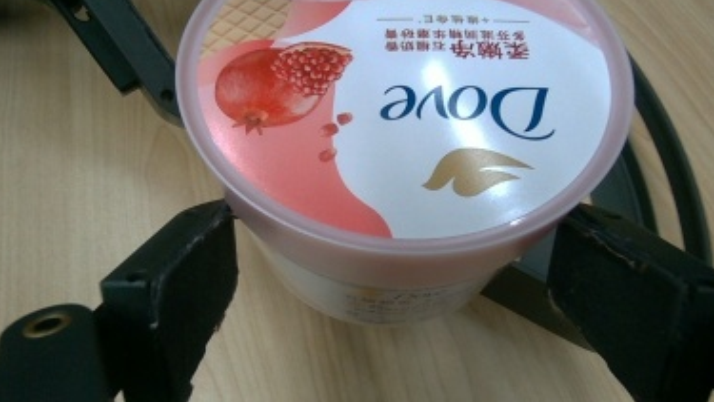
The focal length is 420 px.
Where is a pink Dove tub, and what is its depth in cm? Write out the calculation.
Pixel: (406, 122)
Edge pixels: (198, 149), (619, 149)
Span in the image = 619 - 198 = 421 px
Actual span: about 7.0 cm
Depth = focal length * actual span / span in the image = 420 * 7.0 / 421 = 7.0 cm
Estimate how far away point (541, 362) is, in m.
0.193
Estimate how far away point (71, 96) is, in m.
0.234
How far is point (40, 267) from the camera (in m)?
0.191
